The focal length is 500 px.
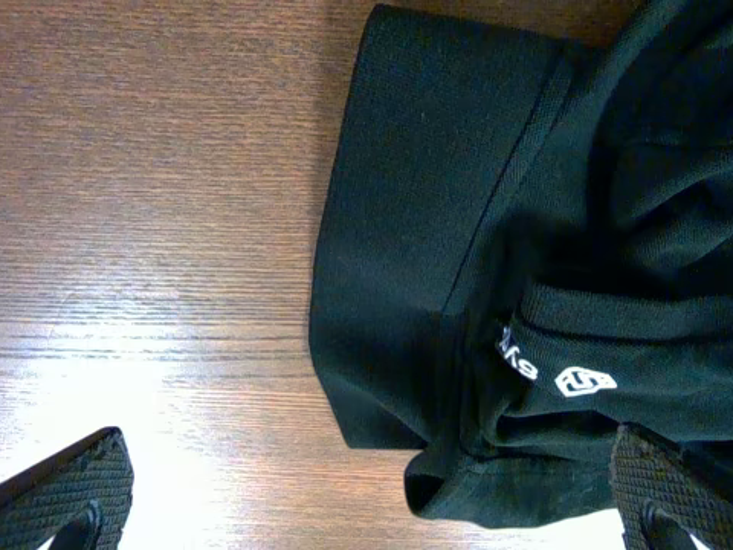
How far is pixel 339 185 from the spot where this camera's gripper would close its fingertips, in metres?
0.104

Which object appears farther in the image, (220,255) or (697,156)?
(220,255)

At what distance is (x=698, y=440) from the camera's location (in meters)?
0.184

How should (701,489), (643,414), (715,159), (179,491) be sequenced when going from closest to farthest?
(701,489)
(715,159)
(643,414)
(179,491)

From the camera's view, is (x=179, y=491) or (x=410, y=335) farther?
(x=179, y=491)

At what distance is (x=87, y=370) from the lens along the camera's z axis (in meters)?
0.234

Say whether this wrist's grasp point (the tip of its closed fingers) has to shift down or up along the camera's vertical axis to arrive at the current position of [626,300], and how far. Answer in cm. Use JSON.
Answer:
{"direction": "up", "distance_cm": 2.6}

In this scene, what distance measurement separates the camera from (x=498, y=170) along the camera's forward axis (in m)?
0.155

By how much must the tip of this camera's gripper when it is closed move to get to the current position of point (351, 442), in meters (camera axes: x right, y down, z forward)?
(-0.008, 0.046, 0.142)

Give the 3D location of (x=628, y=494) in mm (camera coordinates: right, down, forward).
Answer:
(47, 40, 88)

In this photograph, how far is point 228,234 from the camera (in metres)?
0.201

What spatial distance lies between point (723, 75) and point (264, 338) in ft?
0.623

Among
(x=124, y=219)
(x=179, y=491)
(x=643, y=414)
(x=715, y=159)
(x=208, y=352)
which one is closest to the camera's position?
(x=715, y=159)

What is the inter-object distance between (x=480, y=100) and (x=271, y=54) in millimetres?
74

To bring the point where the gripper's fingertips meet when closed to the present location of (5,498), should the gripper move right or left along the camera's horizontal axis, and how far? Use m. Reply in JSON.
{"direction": "left", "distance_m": 0.049}

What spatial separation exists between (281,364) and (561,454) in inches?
5.00

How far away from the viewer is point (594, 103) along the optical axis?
150 millimetres

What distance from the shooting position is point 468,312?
0.635 ft

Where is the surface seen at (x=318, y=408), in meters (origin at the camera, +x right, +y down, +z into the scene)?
(-0.023, 0.064, 0.238)

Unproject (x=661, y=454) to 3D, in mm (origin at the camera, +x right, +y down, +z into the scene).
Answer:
(48, 29, 78)

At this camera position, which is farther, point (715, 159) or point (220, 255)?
point (220, 255)

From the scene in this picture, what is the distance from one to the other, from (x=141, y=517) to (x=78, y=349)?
113mm

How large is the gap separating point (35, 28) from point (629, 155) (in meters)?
0.203

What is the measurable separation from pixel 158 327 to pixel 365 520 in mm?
153

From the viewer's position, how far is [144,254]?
206 mm

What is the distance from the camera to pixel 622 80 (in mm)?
151

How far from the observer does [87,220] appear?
20.1cm
